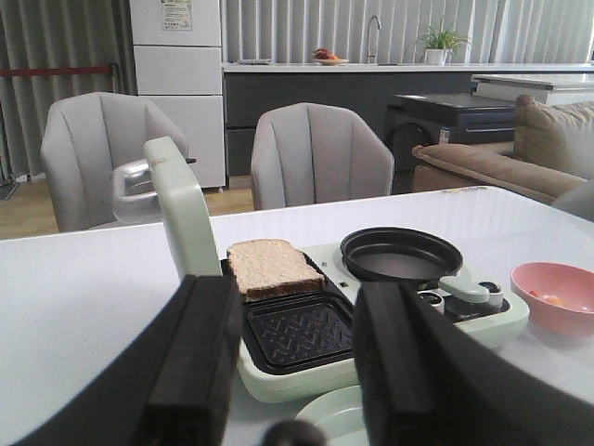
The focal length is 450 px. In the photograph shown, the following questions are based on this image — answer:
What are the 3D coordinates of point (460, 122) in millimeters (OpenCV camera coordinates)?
(816, -401, 2290)

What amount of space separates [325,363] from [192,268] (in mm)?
173

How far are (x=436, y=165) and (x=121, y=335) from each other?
1614 mm

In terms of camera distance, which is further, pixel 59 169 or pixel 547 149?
pixel 547 149

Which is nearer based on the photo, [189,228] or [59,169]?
[189,228]

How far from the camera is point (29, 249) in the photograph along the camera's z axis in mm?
793

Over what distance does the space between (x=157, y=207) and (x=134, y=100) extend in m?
1.464

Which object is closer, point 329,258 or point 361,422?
point 361,422

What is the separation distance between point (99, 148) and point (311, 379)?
4.779 feet

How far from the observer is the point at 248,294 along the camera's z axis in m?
0.534

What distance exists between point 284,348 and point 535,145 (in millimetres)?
1891

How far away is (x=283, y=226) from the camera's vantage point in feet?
2.990

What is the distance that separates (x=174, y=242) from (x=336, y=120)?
1.240m

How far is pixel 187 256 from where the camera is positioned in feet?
1.143

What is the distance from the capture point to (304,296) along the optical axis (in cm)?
55.2

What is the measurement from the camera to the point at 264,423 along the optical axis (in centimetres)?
43.9

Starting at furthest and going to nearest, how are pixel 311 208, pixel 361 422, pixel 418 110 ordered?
pixel 418 110, pixel 311 208, pixel 361 422

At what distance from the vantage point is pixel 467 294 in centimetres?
49.2

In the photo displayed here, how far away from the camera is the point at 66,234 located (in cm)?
85.5

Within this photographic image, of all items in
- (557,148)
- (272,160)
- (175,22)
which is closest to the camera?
(272,160)

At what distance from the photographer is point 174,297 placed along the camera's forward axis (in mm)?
101

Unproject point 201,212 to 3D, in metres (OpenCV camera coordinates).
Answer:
(-0.073, 0.008, 0.345)

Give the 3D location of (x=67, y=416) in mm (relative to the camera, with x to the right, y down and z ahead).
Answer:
(-33, 31, 66)
